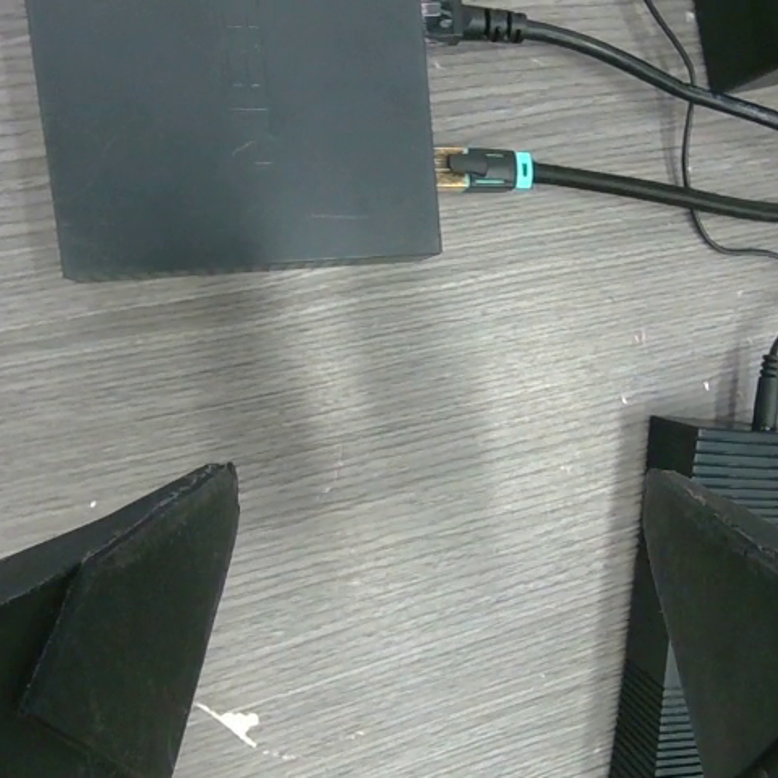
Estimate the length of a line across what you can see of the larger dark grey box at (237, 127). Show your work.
Actual size ≈ 9.8 cm
Opposite edges: (46, 140), (428, 116)
Size in pixels = √((428 − 46)² + (140 − 116)²) = 383 px
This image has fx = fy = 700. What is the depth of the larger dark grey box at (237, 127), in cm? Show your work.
Distance = focal length × actual size / size in pixels = 700 × 9.8 / 383 = 17.9 cm
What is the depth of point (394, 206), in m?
0.20
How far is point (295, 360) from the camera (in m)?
0.21
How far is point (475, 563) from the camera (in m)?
0.24
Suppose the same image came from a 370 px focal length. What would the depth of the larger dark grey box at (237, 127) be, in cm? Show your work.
Distance = focal length × actual size / size in pixels = 370 × 9.8 / 383 = 9.5 cm
